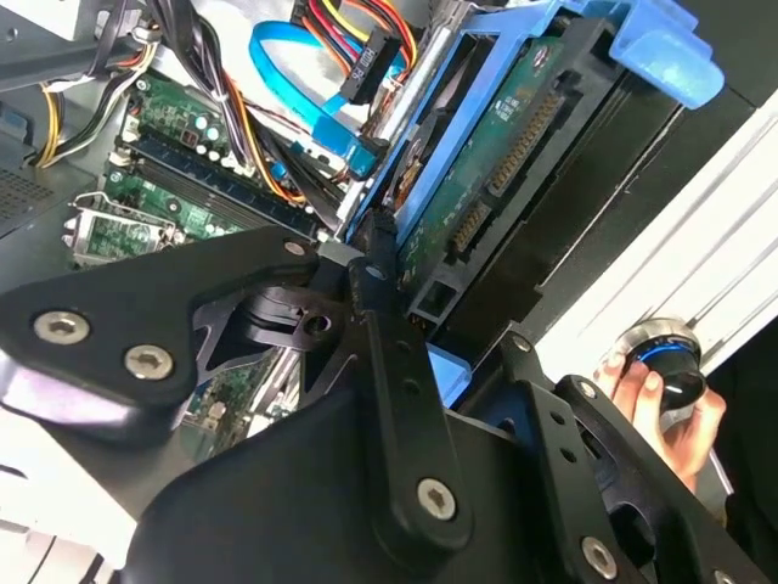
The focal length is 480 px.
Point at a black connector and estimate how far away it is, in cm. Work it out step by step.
Position in the image: (362, 82)
Endpoints: (352, 102), (390, 33)
Apparent size = √((390 − 352)² + (102 − 33)²) = 79 px
Physical size ≈ 2.4 cm
Depth = focal length × physical size / apparent size = 480 × 2.4 / 79 = 14.6 cm
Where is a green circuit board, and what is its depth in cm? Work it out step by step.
Position in the image: (477, 164)
Endpoints: (408, 289), (559, 40)
Apparent size = √((559 − 408)² + (289 − 40)²) = 291 px
Physical size ≈ 6.7 cm
Depth = focal length × physical size / apparent size = 480 × 6.7 / 291 = 11.1 cm
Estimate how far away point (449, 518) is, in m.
0.06
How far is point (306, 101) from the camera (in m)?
0.16
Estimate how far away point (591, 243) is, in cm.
19.2
